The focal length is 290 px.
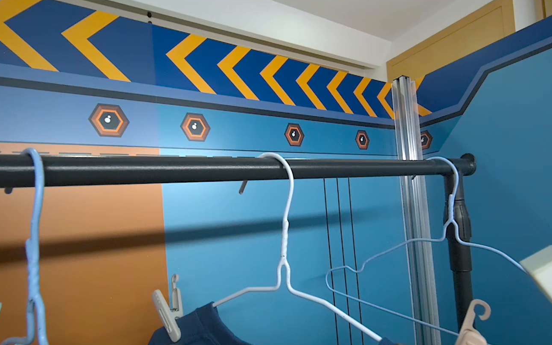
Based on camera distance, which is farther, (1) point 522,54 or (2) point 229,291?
(1) point 522,54

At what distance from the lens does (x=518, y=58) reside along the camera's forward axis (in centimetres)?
55.3

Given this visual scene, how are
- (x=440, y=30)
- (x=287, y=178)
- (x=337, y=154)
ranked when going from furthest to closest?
(x=440, y=30)
(x=337, y=154)
(x=287, y=178)

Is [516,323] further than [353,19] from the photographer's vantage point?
No

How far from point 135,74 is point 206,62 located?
0.374 ft

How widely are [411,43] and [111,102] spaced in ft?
8.974

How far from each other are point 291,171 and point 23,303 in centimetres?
35.7

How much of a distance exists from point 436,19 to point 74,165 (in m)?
2.851

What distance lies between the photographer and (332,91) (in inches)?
25.65

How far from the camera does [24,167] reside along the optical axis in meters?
0.178

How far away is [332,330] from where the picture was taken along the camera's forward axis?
56.5cm

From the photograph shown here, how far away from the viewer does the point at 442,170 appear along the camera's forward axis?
379 mm

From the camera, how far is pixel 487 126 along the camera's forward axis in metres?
0.594

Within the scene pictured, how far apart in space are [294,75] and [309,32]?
193.1cm

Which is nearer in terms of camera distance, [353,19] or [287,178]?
[287,178]

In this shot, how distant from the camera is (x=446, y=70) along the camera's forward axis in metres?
0.675

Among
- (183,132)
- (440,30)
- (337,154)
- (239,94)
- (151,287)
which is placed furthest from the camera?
(440,30)

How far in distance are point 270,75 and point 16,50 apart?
0.363 meters

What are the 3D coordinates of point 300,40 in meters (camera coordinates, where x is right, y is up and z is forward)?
(0.191, 0.940, 2.281)

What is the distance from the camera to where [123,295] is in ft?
1.293

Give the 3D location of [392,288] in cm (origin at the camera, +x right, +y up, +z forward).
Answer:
(28.6, -26.8, 67.0)

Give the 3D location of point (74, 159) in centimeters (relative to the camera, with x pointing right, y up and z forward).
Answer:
(-12.8, 0.7, 19.0)

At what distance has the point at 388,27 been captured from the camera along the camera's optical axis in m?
2.539
